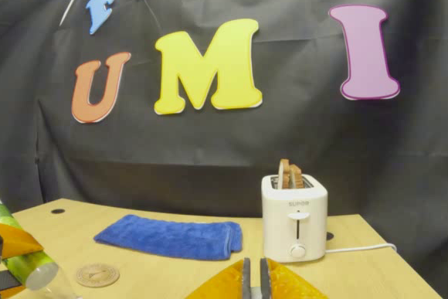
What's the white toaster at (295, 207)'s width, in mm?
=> Maybe 115mm.
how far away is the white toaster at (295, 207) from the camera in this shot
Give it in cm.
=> I'd estimate 41.4cm.
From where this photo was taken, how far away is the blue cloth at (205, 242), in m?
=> Looks like 0.508m.
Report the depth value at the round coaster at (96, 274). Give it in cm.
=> It's about 34.2cm away.
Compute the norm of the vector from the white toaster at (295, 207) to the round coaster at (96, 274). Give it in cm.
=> Straight line: 41.1cm.
